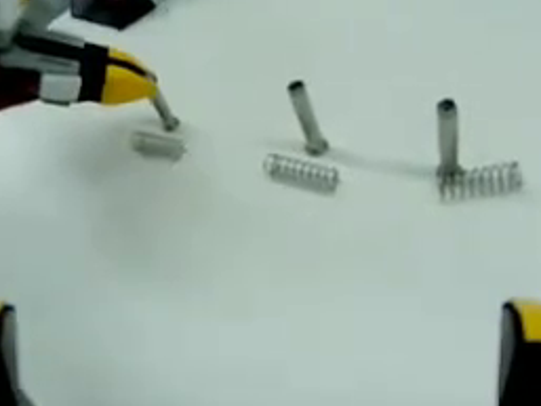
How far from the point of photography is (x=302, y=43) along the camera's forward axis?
406mm

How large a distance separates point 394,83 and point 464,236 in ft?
0.486

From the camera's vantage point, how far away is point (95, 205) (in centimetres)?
34.8

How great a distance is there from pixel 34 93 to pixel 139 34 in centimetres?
28.7

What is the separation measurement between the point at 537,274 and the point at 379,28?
27.2 cm

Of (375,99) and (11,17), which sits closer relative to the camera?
(11,17)

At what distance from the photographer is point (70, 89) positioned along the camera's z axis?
29.3cm

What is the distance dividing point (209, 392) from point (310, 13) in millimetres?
378

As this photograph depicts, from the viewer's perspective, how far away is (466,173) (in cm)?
25.2

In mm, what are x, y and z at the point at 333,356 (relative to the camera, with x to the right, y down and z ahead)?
(32, 80, 217)

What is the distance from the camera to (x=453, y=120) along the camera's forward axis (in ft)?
0.730

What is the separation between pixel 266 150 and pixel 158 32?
0.301 meters

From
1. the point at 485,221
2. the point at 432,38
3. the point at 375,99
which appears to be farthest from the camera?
the point at 432,38

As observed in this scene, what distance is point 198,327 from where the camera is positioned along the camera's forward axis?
25.2 cm

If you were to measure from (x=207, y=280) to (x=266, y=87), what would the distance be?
0.615ft

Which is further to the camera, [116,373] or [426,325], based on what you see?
[116,373]

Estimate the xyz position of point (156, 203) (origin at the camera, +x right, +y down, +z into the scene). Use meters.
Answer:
(-0.085, 0.002, 0.327)

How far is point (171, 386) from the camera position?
23.1 cm

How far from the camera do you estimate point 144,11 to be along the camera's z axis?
1.904 feet

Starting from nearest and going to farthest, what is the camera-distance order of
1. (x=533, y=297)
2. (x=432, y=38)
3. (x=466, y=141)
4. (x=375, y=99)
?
1. (x=533, y=297)
2. (x=466, y=141)
3. (x=375, y=99)
4. (x=432, y=38)

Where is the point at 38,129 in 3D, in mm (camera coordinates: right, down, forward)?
(-272, -76, 465)

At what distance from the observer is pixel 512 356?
0.093 metres

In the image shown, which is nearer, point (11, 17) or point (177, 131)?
point (11, 17)
